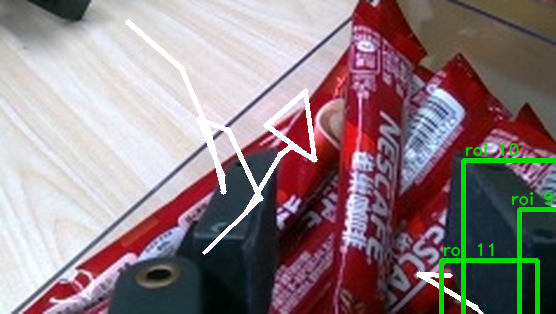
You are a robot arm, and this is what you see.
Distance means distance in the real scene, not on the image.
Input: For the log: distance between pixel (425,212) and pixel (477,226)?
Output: 0.046 m
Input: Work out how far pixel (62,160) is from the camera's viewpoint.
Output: 0.251 m
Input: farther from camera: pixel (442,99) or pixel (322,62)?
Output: pixel (322,62)
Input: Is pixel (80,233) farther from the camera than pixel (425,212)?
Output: yes
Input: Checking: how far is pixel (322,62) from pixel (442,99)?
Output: 0.134 m
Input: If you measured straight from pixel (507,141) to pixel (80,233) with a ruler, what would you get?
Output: 0.172 m
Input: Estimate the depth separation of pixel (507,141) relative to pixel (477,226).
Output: 0.054 m
